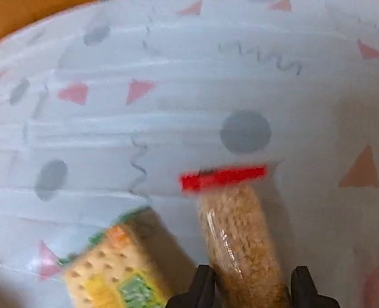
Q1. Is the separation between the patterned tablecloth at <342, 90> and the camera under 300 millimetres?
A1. Yes.

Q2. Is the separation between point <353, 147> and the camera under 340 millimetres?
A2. Yes.

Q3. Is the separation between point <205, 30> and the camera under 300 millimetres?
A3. Yes.

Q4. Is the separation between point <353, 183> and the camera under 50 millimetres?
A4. No.

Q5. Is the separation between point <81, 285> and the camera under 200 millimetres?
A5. Yes.

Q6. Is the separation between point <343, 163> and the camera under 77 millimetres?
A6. No.

